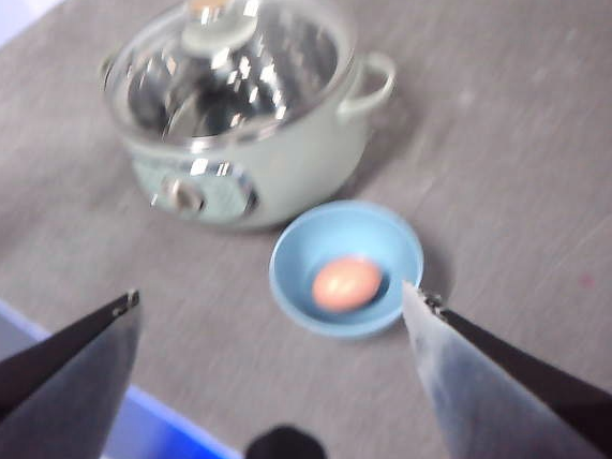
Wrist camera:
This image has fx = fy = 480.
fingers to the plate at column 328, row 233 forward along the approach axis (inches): 10.9
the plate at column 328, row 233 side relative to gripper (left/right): right
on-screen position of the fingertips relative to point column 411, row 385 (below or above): above
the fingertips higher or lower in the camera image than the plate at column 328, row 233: lower
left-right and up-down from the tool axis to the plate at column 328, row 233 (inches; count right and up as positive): [1.8, -4.0]
